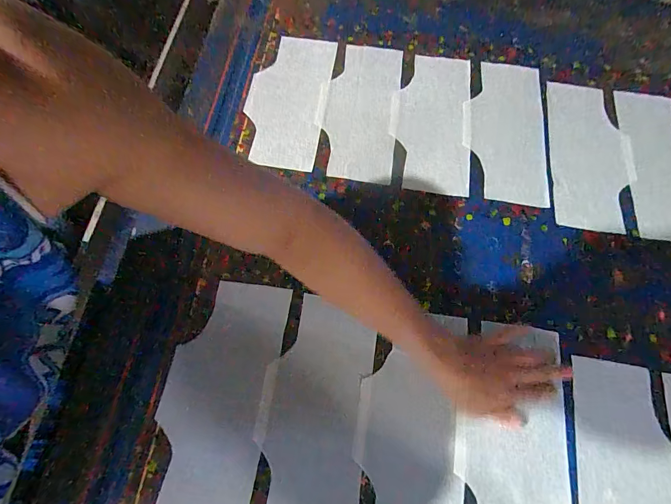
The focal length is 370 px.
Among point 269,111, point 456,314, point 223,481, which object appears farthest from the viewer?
point 269,111

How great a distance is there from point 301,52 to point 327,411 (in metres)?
0.601

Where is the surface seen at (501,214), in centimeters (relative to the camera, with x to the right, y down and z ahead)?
(25.9, -5.9, 57.5)

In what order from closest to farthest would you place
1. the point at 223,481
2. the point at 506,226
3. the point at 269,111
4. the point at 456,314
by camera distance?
the point at 223,481 < the point at 456,314 < the point at 506,226 < the point at 269,111

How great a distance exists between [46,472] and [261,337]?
270mm

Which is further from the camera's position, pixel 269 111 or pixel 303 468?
pixel 269 111

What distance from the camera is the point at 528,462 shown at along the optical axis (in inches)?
17.52

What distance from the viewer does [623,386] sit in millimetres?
479

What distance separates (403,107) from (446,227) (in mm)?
231

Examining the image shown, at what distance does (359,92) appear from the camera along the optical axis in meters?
0.648

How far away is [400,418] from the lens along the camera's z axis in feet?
1.507

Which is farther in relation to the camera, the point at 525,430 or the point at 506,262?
the point at 506,262

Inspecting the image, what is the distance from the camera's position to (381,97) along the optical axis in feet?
2.107

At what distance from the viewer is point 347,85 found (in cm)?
65.2

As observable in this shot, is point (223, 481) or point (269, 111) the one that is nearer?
point (223, 481)

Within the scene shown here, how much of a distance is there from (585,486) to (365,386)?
285 mm

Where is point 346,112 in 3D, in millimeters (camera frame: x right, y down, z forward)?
(20, -241, 635)

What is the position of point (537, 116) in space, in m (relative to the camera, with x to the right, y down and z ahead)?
(0.351, -0.236, 0.641)

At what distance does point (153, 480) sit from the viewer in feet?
1.405

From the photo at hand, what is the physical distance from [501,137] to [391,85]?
20.8 centimetres

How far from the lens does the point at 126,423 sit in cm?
43.9

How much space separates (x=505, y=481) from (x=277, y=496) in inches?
10.61

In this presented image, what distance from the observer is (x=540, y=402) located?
45.9 cm
